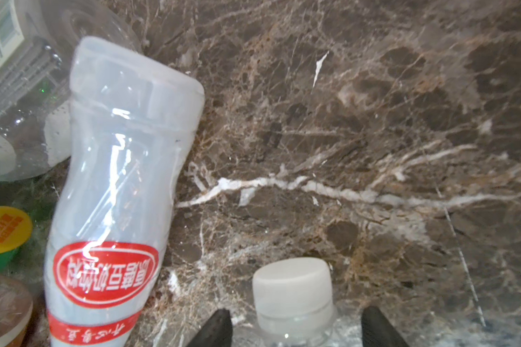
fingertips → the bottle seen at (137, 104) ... 10.8 centimeters
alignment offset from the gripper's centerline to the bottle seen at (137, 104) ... 6.9 centimeters left / 7.2 centimeters up
